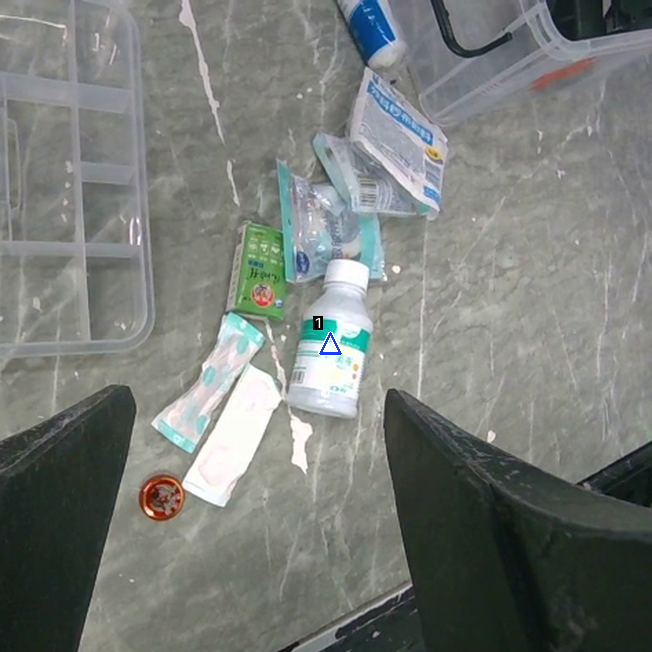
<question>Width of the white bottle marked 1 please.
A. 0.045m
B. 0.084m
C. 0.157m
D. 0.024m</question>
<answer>A. 0.045m</answer>
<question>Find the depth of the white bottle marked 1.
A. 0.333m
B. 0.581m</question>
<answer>A. 0.333m</answer>
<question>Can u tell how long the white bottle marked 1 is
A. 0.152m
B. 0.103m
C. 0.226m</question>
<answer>B. 0.103m</answer>
